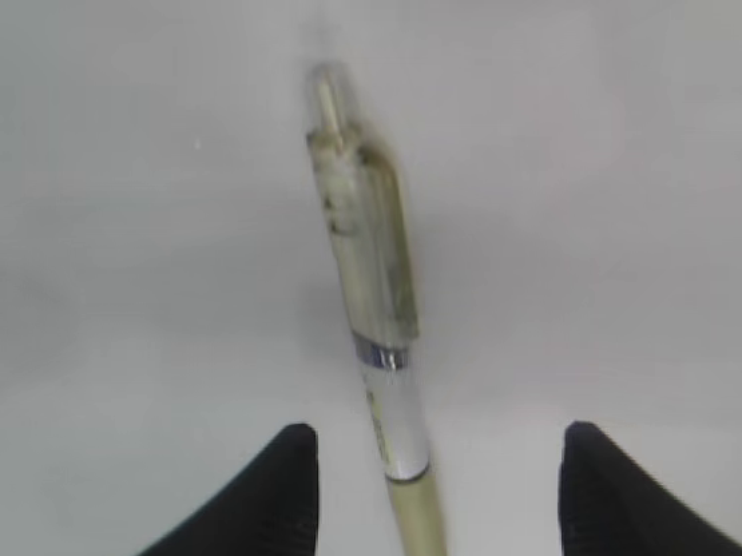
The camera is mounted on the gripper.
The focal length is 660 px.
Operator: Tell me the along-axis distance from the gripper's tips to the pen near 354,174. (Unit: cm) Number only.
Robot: 2.7
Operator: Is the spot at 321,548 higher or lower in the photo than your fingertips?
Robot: Lower.
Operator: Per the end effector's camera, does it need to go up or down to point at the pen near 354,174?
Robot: up
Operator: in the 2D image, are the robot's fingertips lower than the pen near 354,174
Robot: Yes.
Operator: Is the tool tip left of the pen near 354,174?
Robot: No.
